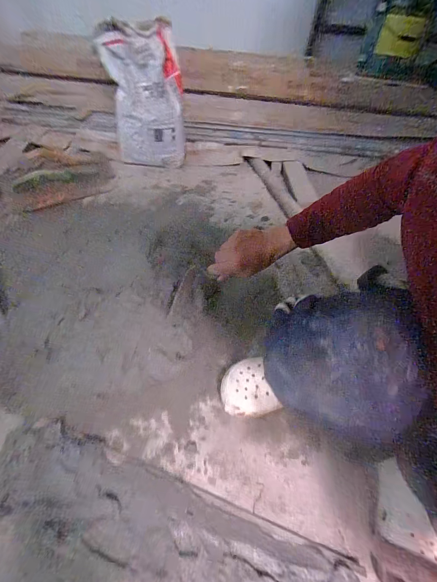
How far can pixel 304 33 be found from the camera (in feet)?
3.04

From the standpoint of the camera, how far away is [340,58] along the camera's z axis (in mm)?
1196

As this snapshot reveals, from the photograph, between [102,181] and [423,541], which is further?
[102,181]

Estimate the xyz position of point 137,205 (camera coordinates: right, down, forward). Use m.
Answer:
(-0.269, -0.286, 0.895)

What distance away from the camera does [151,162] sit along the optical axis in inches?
41.13

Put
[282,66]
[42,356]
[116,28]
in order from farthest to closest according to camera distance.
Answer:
[282,66]
[116,28]
[42,356]

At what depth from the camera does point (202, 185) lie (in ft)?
3.37

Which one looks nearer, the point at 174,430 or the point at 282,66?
the point at 174,430

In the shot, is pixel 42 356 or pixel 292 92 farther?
pixel 292 92

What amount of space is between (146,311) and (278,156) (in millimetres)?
934

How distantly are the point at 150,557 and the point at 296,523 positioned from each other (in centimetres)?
23.5

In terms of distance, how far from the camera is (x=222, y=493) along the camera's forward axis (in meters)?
0.46

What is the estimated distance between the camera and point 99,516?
41.3 centimetres

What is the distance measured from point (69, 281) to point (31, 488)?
396 mm

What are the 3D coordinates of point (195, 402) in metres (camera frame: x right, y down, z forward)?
(-0.048, 0.228, 0.546)

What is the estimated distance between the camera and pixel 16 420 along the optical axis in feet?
1.62

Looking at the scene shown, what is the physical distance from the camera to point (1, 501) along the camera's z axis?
42.4cm

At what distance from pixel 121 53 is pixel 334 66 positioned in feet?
3.24

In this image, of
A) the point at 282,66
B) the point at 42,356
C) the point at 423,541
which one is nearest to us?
the point at 423,541

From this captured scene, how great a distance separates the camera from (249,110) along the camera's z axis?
1.23m

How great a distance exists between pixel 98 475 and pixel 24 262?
0.54 meters

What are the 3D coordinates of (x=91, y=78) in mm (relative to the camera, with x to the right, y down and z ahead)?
(-535, -899, 1131)

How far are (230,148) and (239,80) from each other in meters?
0.33
